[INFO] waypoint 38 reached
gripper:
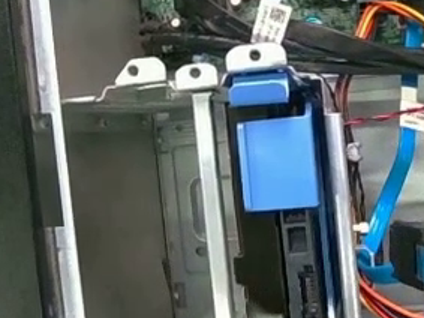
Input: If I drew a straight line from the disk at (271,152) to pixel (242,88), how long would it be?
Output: The actual distance between the disk at (271,152) and pixel (242,88) is close to 20 mm.
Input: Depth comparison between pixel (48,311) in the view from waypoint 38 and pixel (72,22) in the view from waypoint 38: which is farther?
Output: Of pixel (48,311) in the view from waypoint 38 and pixel (72,22) in the view from waypoint 38, the camera is farther from pixel (72,22) in the view from waypoint 38.
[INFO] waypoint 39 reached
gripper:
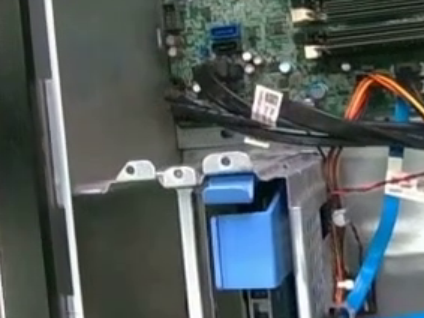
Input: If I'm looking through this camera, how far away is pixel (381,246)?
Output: From the look of it, pixel (381,246) is 278 mm from the camera.
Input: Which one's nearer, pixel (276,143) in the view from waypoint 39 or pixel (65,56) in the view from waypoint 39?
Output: Between pixel (276,143) in the view from waypoint 39 and pixel (65,56) in the view from waypoint 39, the one closer to the camera is pixel (65,56) in the view from waypoint 39.
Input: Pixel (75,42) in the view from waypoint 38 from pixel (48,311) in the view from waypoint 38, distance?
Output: Measured in 3D, the distance from pixel (75,42) in the view from waypoint 38 to pixel (48,311) in the view from waypoint 38 is 103 mm.
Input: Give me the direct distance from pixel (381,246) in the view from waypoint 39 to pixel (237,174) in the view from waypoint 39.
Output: The distance separating pixel (381,246) in the view from waypoint 39 and pixel (237,174) in the view from waypoint 39 is roughly 107 mm.
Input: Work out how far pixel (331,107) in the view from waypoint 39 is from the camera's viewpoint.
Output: Pixel (331,107) in the view from waypoint 39 sits 330 mm from the camera.
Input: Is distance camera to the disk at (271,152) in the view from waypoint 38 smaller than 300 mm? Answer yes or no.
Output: Yes
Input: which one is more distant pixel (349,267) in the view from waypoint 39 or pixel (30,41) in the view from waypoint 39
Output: Seen from the camera, of pixel (349,267) in the view from waypoint 39 and pixel (30,41) in the view from waypoint 39 the further one is pixel (349,267) in the view from waypoint 39.
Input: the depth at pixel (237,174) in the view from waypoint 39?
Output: Pixel (237,174) in the view from waypoint 39 has a depth from the camera of 209 mm.
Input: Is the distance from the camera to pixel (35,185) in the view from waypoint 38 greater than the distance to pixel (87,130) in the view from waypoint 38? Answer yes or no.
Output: No
